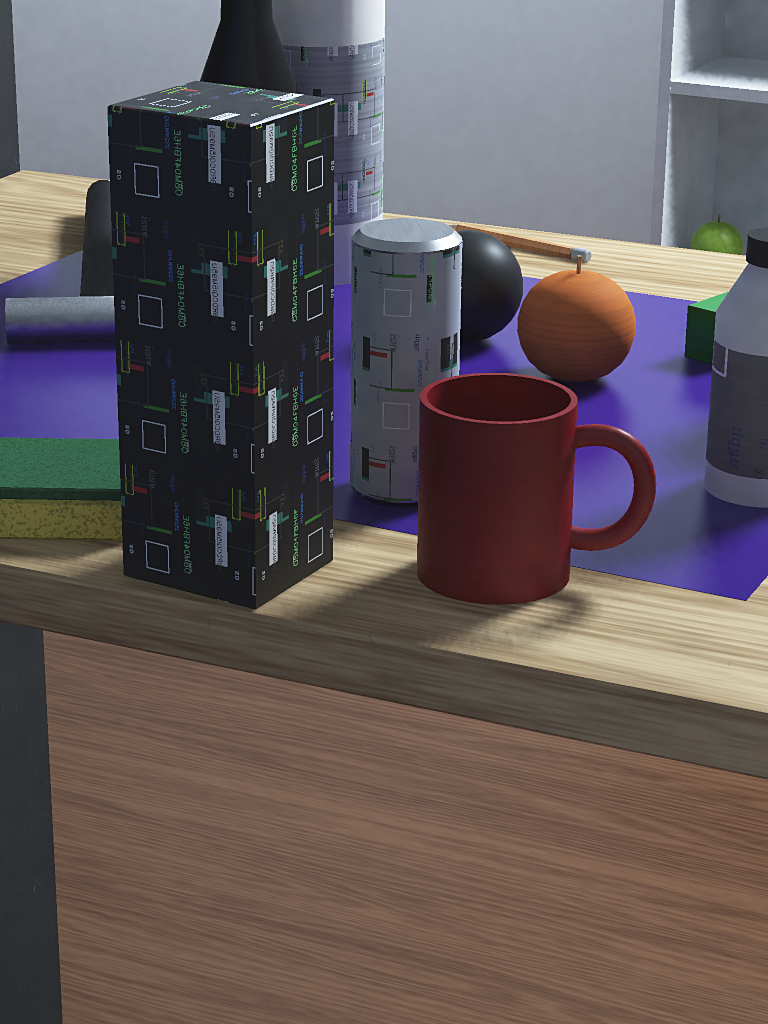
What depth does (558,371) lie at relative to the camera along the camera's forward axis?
1.27m

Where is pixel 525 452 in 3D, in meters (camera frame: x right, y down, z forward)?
(0.061, -0.026, 0.972)

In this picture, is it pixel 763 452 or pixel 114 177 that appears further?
pixel 763 452

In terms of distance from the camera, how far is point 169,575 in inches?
39.68

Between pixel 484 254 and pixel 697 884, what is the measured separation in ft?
3.99

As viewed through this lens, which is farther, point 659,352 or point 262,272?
point 659,352

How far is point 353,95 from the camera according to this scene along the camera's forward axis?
4.680ft

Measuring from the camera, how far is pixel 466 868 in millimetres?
2398

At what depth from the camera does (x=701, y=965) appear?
223.0cm

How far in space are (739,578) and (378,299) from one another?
0.702 ft

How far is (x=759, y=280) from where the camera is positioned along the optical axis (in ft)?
3.55

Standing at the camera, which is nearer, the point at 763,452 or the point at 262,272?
the point at 262,272

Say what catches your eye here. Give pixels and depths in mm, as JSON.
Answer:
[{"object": "can", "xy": [399, 347], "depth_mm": 1069}, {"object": "box", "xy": [224, 336], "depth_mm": 950}]

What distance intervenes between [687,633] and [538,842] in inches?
59.47

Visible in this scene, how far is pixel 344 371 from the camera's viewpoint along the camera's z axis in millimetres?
1301

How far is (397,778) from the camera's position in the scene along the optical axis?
258.1cm

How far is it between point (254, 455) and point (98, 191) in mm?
678

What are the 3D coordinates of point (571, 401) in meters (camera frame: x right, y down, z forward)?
(0.083, -0.049, 0.994)
